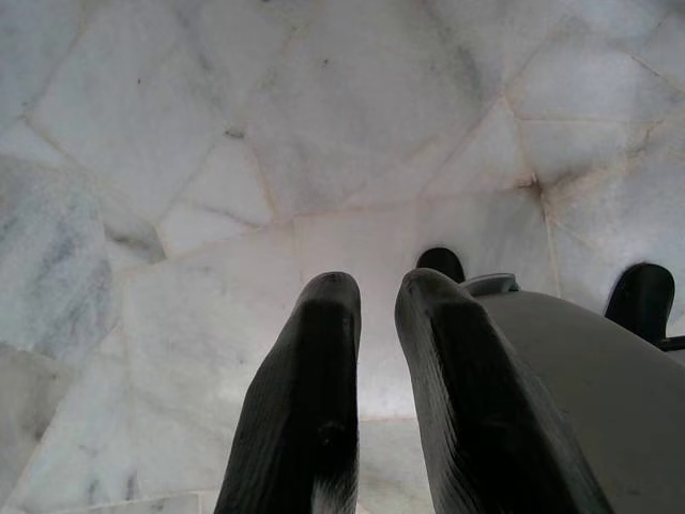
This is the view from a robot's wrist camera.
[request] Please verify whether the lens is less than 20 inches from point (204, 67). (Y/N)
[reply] N
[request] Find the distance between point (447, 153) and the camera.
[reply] roughly 25.5 inches
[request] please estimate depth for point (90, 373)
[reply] roughly 30.0 inches
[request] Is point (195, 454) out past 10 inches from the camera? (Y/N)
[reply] Y
